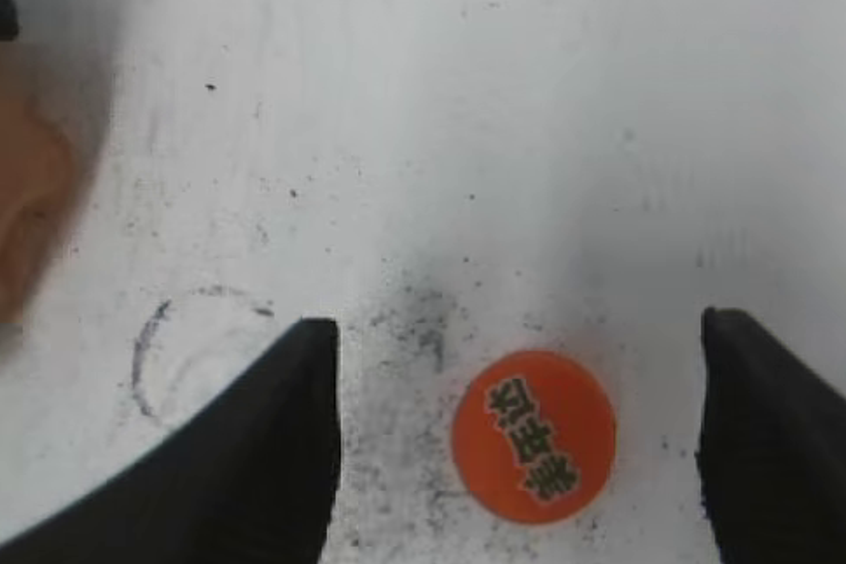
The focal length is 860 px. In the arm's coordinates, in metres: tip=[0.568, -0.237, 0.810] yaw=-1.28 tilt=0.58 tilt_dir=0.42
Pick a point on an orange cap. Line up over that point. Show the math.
Orange cap: pixel (535, 418)
Where the gripper would land: (532, 377)
Gap right in the image ≈ 0.000 m
Gap up in the image ≈ -0.007 m
Image right, in the arm's axes = (cos(yaw), sin(yaw)) = (cos(-1.28), sin(-1.28)) = (0.287, -0.958)
Image up, in the arm's axes = (-sin(yaw), cos(yaw)) = (0.958, 0.287)
Move = gap right × image right + gap up × image up = 0.000 × (0.287, -0.958) + (-0.007) × (0.958, 0.287) = (-0.007, -0.002) m
Goal = tip + move = (0.568, -0.237) + (-0.007, -0.002) = (0.561, -0.239) m
Distance to move = √((-0.007)² + (-0.002)²) = 0.007 m
Lined up before moving (within 0.02 m)? 0.007 < 0.02, so yes
